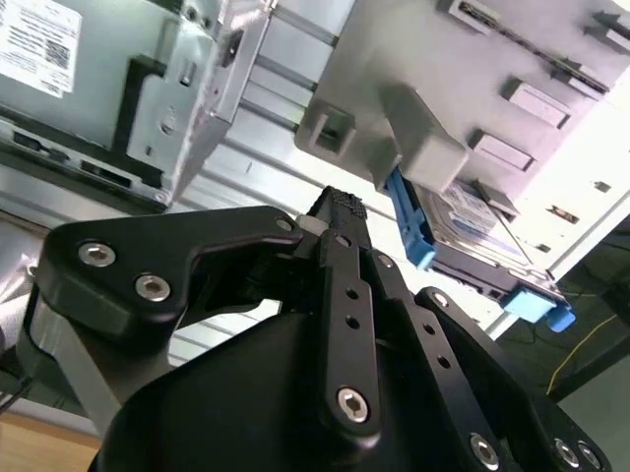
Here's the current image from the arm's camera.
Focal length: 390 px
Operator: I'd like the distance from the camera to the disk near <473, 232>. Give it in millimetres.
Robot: That's 264 mm.
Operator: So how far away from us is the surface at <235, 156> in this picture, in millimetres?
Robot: I'd estimate 373 mm.
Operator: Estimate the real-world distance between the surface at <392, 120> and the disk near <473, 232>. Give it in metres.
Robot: It's about 0.114 m.
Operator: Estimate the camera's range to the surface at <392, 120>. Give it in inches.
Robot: Approximately 12.4 in.
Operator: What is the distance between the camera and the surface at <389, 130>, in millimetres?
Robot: Its depth is about 346 mm.
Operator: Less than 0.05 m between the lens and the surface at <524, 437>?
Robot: no
